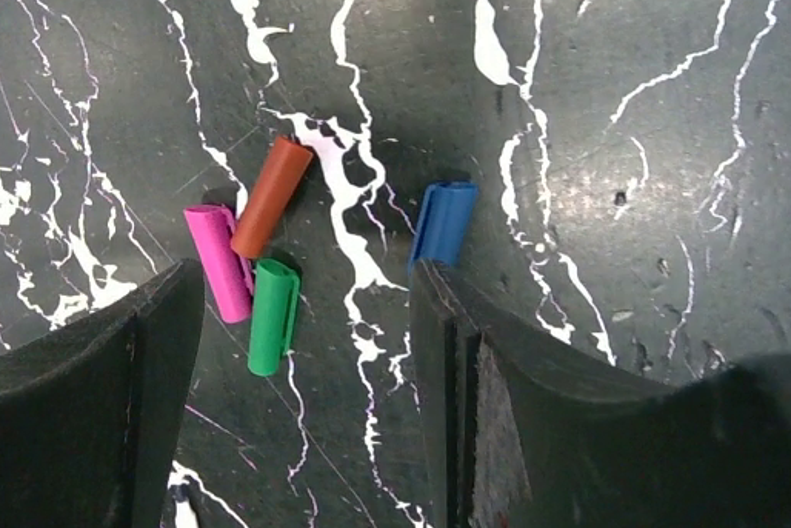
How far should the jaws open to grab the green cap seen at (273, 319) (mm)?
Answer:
Around 15 millimeters
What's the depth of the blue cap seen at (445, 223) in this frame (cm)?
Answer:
Around 18.2 centimeters
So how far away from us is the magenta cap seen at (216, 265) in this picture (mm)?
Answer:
Around 202 millimeters
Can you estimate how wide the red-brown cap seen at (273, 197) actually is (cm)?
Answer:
Around 1.1 centimeters
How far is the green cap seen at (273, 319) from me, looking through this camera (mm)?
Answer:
Around 205 millimeters
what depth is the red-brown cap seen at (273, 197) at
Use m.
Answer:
Around 0.188 meters
